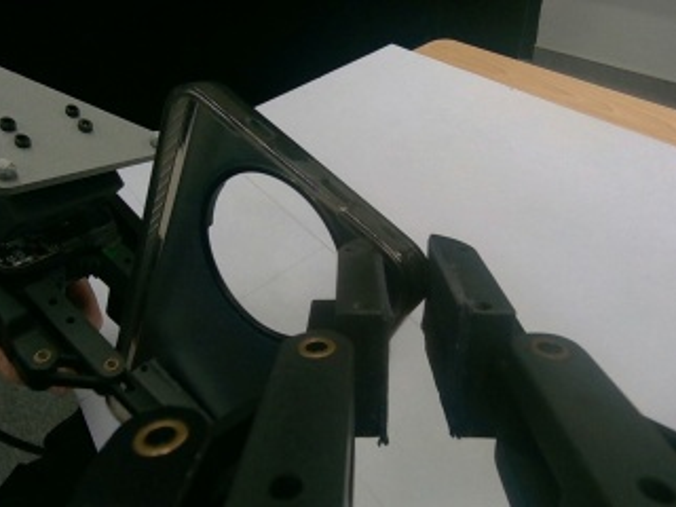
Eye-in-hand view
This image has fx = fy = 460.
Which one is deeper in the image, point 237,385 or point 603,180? Point 603,180.
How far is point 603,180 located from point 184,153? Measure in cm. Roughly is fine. Approx. 37 centimeters.
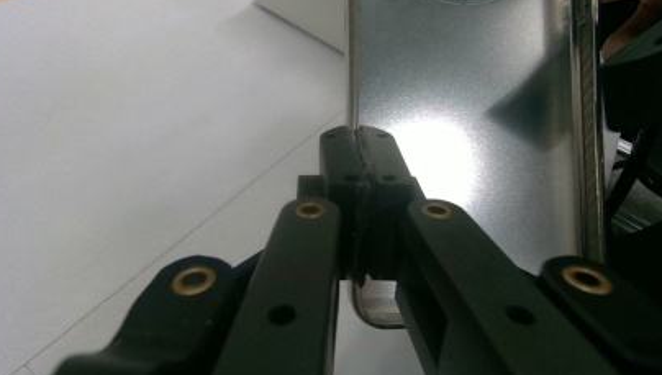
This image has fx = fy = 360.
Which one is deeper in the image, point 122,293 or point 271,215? Point 271,215.
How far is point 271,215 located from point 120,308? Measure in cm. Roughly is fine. Approx. 9 centimeters.
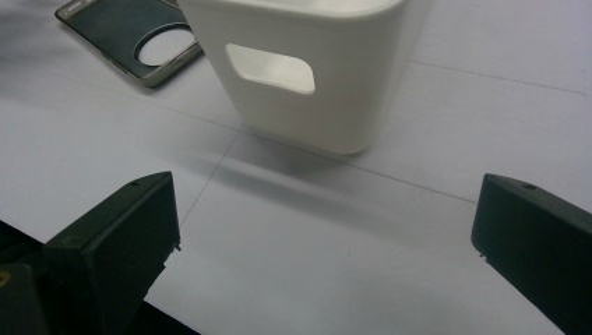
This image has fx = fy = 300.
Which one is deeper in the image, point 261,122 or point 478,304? Point 261,122.
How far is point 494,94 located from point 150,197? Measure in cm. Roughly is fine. Approx. 20 centimeters.
